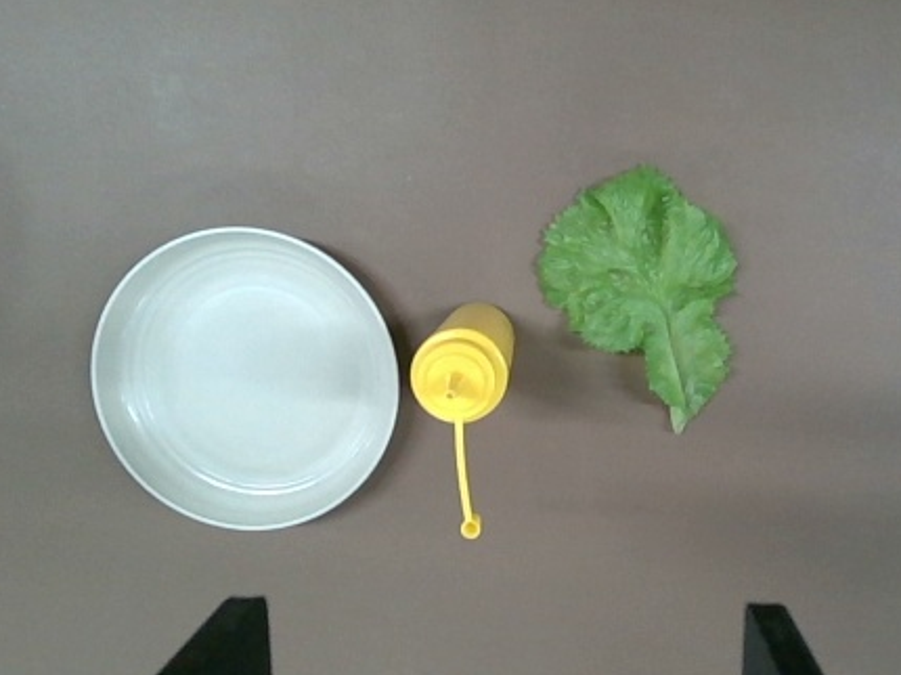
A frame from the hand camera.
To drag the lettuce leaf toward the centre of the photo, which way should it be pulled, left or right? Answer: left
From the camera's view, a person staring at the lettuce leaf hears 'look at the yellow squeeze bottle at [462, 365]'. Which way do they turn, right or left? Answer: left
